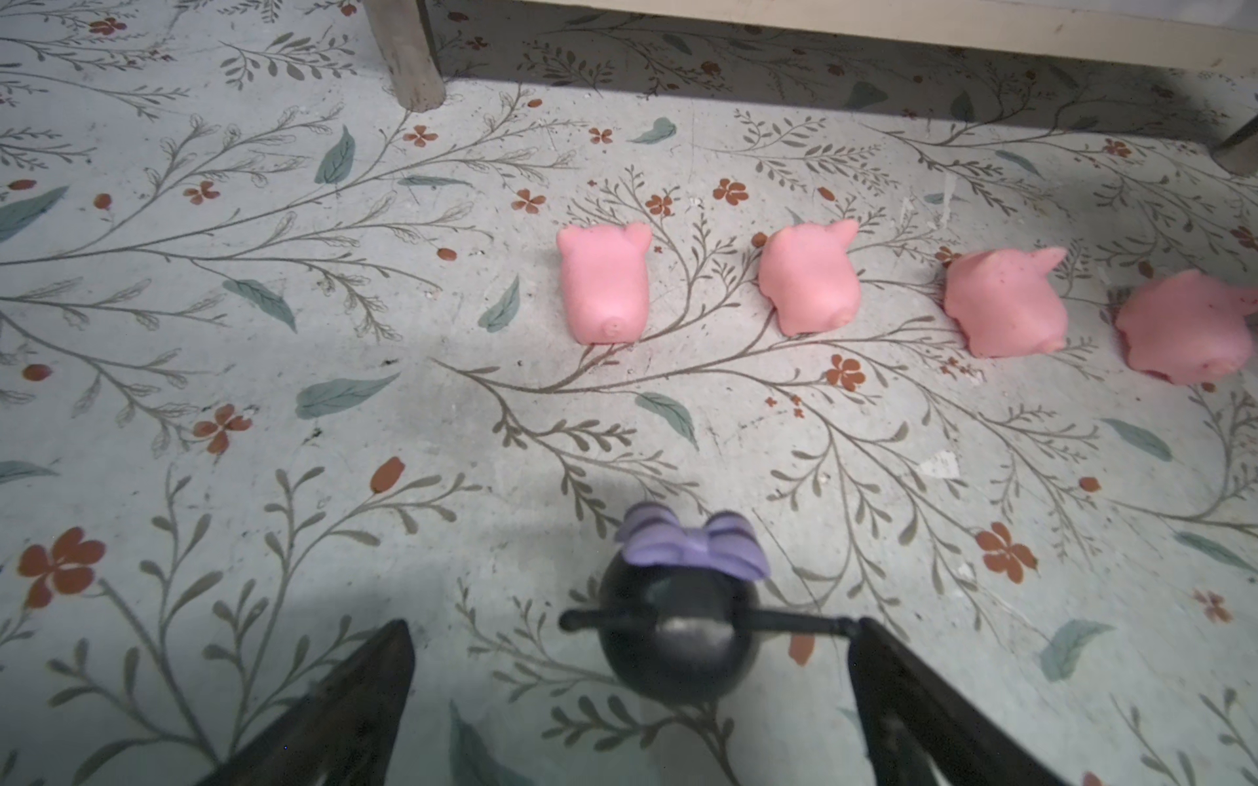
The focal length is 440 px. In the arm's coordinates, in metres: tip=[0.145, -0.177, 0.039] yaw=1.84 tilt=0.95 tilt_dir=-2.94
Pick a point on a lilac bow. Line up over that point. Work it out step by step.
Lilac bow: pixel (667, 544)
Where the gripper would land: (626, 648)
Gap right in the picture ≈ 0.007 m
Gap up in the picture ≈ 0.018 m
Picture right, in the arm's axes = (cos(yaw), sin(yaw)) = (cos(1.84), sin(1.84)) = (-0.266, 0.964)
Picture up, in the arm's axes = (-sin(yaw), cos(yaw)) = (-0.964, -0.266)
Move = gap right · picture right + gap up · picture up = 0.007 · (-0.266, 0.964) + 0.018 · (-0.964, -0.266) = (-0.019, 0.002) m
Goal = tip + move = (0.145, -0.177) + (-0.019, 0.002) = (0.126, -0.175) m
Distance to move = √((-0.019)² + 0.002²) = 0.019 m
Lined up before the move (within 0.02 m)? 0.019 < 0.02, so yes
